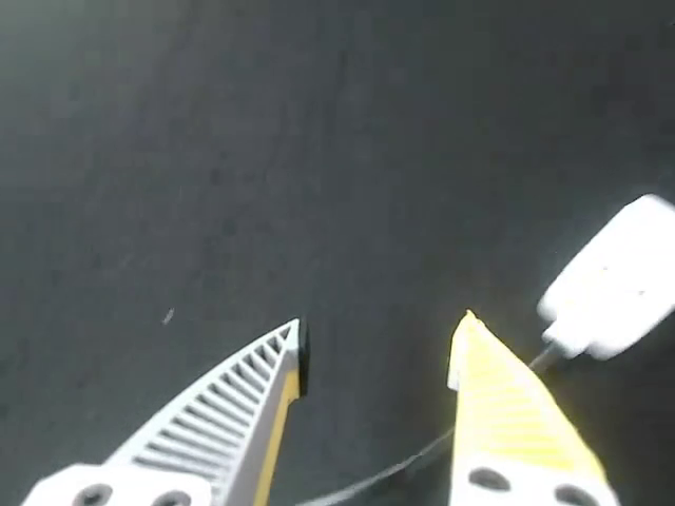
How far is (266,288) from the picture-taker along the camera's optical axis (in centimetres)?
19.4

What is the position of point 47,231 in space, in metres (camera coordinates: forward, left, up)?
(0.226, 0.130, 0.007)

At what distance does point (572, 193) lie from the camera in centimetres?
19.0

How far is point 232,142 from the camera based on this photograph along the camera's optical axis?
232mm

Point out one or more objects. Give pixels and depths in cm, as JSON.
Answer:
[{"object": "white single socket", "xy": [617, 278], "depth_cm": 15.1}]

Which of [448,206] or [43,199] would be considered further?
[43,199]

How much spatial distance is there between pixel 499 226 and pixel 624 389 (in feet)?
0.23

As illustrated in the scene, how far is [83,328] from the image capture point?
20.1 cm

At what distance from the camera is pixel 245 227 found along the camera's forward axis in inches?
8.22

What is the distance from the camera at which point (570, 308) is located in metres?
0.16

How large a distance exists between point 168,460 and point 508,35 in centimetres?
23.6

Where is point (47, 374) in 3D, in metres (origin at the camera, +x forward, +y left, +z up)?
(0.194, 0.112, -0.051)

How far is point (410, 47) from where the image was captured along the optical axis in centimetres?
24.0

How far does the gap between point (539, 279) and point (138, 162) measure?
18.8cm

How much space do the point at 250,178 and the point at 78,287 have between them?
0.09m

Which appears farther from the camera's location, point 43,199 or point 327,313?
point 43,199

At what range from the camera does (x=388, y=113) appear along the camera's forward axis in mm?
224

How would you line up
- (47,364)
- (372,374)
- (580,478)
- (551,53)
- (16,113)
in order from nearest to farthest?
(580,478), (372,374), (47,364), (551,53), (16,113)
